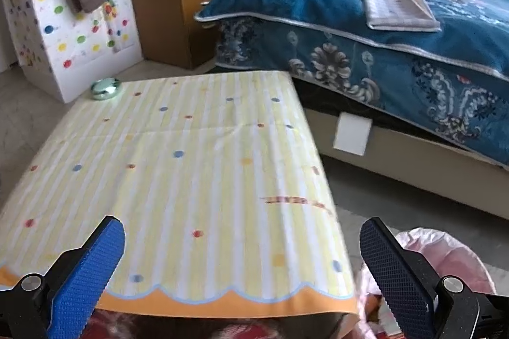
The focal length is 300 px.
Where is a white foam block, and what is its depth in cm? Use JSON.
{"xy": [354, 129], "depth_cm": 70.6}
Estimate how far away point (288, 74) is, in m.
0.687
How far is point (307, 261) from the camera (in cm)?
28.5
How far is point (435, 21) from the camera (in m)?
0.473
